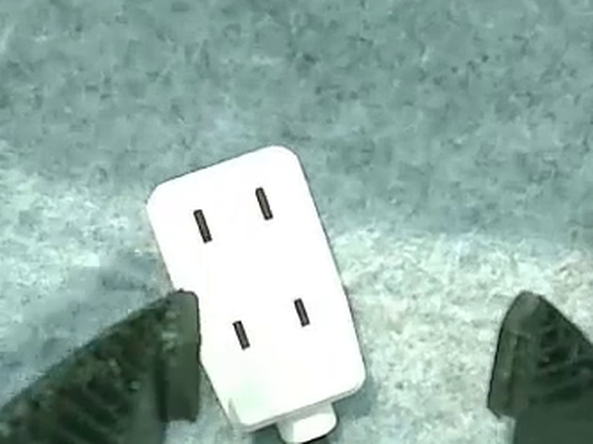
the white outlet socket at (258, 269) camera depth: 5.8 inches
the spot at (31, 277) depth from viewpoint: 6.5 inches
the spot at (217, 185)/the spot at (547, 176) farther from lens: the spot at (547, 176)
the spot at (471, 192) z distance from camera: 6.7 inches
the spot at (311, 22) camera range: 6.5 inches
the spot at (276, 224) depth estimate: 5.8 inches
estimated depth of the spot at (304, 25): 6.5 inches
